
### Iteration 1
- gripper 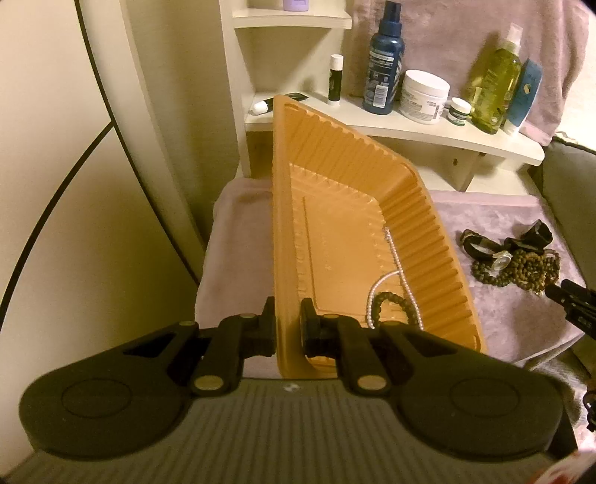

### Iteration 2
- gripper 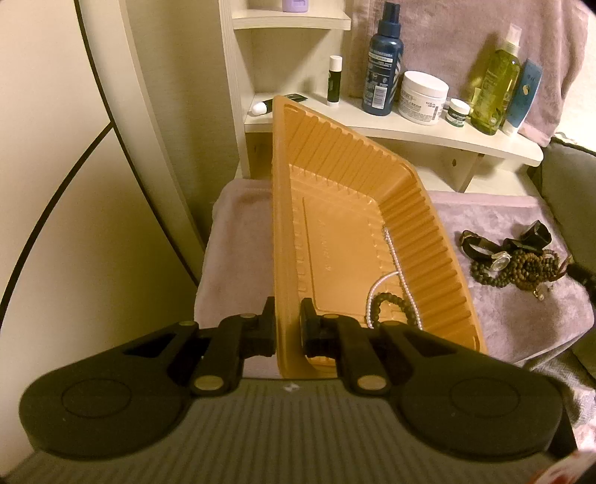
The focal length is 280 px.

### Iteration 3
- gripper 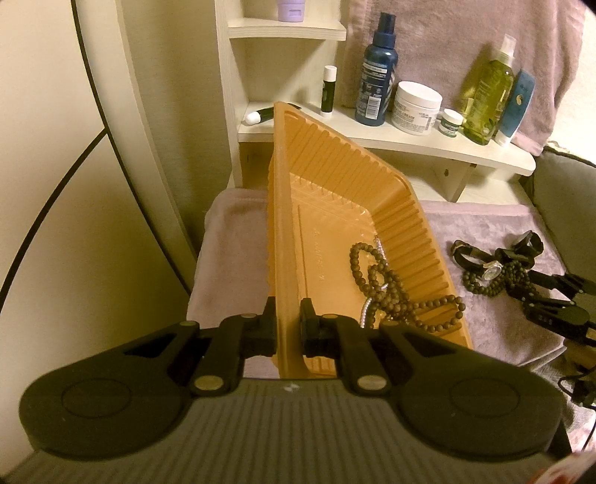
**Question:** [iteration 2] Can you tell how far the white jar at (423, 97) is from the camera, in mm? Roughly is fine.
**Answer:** 292

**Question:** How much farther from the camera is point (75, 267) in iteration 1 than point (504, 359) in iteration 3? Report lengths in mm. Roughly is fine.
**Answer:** 51

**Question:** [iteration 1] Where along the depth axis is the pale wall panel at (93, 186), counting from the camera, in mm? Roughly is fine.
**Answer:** 320

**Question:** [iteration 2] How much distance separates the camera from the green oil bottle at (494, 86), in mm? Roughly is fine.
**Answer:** 271

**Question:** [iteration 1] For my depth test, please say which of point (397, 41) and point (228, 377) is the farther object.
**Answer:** point (397, 41)

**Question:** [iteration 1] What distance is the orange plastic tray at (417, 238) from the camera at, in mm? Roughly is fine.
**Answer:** 289

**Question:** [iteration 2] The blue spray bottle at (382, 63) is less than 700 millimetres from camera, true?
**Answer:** Yes

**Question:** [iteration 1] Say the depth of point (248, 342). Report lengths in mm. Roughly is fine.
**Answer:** 88

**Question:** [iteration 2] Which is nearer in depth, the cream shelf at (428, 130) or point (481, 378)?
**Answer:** point (481, 378)

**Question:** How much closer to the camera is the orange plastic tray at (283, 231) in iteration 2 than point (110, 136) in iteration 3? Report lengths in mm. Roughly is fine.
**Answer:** 200

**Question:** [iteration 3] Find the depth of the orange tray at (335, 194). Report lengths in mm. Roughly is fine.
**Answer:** 341

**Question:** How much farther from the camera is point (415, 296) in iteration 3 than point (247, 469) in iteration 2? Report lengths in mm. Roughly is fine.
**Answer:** 243

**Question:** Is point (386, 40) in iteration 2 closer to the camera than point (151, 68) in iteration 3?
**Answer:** Yes

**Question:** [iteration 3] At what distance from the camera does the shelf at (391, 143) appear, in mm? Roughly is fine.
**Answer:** 323

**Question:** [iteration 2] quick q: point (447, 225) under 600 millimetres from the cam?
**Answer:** Yes

